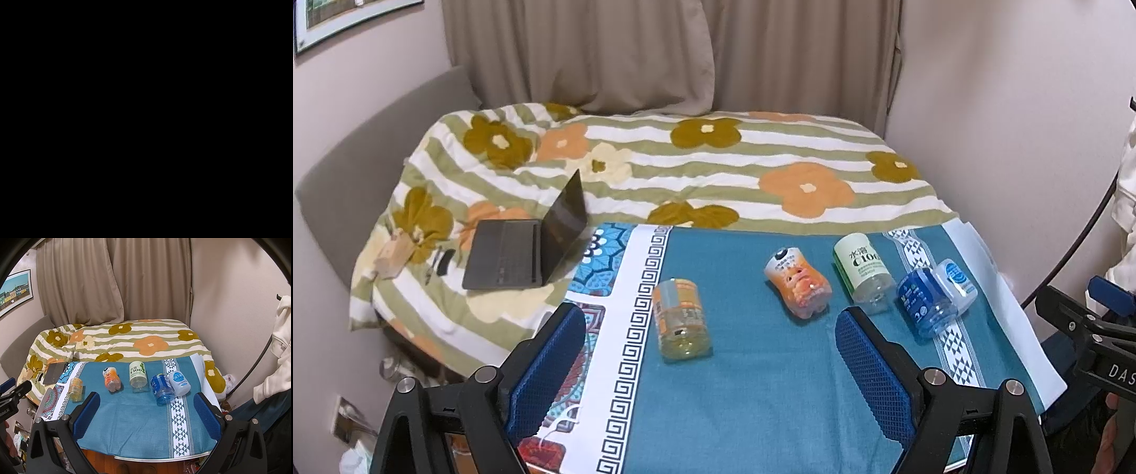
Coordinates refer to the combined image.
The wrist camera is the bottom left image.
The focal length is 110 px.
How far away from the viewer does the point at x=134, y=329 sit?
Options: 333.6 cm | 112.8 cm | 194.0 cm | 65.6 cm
112.8 cm

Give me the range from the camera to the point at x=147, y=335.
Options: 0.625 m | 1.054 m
1.054 m

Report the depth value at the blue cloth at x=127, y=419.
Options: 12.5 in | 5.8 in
12.5 in

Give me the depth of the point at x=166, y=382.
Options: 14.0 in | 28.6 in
14.0 in

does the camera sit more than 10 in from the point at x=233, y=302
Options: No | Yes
Yes

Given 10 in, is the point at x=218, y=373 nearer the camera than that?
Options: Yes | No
No

